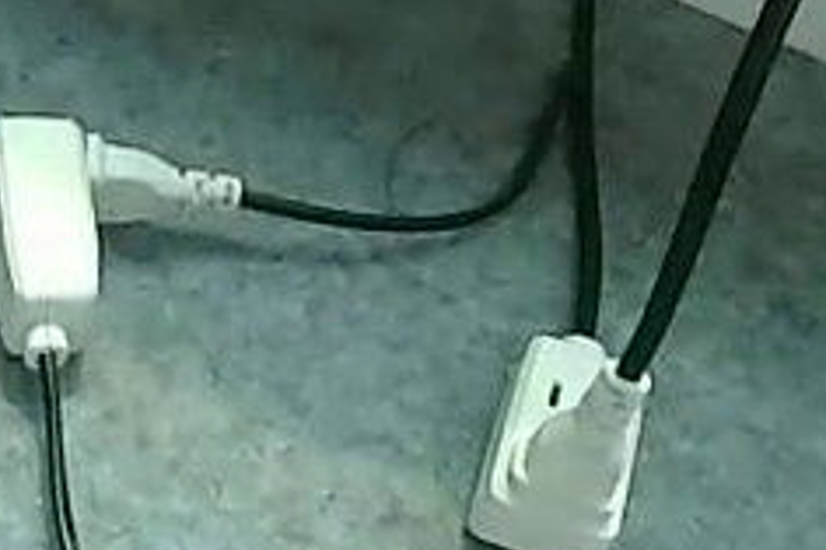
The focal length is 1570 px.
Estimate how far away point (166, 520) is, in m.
0.351
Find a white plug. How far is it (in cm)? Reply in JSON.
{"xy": [568, 432], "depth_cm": 33.4}
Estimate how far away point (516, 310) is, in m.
0.399
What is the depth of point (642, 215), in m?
0.424
